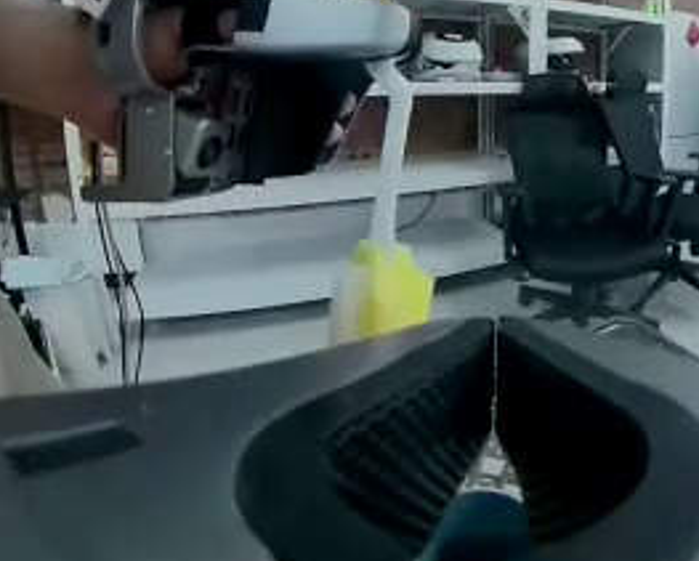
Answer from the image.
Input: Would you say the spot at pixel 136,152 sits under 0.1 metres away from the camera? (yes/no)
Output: no
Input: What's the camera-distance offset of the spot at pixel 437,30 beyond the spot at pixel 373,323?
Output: 1.74 metres
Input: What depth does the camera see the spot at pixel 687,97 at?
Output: 1.71 metres
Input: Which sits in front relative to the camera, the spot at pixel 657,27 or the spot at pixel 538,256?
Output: the spot at pixel 538,256
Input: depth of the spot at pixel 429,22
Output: 1.92 metres
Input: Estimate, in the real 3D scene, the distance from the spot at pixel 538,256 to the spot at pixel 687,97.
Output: 1.83 metres
